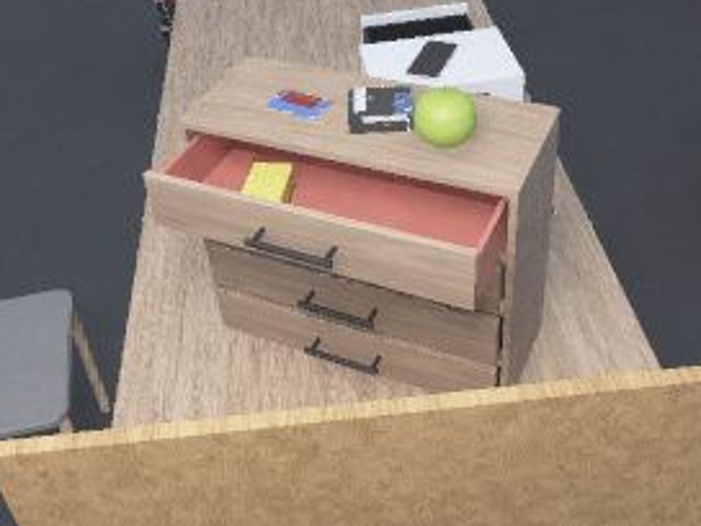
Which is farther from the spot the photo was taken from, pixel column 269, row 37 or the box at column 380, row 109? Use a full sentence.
Measured from the camera, the farther of pixel column 269, row 37 and the box at column 380, row 109 is pixel column 269, row 37.
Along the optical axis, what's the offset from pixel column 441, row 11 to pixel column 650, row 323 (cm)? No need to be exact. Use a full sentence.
Subtracting the depth of pixel column 441, row 11 from that of pixel column 650, row 323 gives 55 cm.
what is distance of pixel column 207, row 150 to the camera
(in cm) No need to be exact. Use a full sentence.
The image puts pixel column 207, row 150 at a depth of 132 cm.
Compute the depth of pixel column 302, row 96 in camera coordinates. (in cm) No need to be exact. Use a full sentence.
Relative to the camera, pixel column 302, row 96 sits at a depth of 130 cm.
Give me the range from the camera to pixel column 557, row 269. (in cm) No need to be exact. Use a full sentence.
The camera depth at pixel column 557, row 269 is 161 cm.
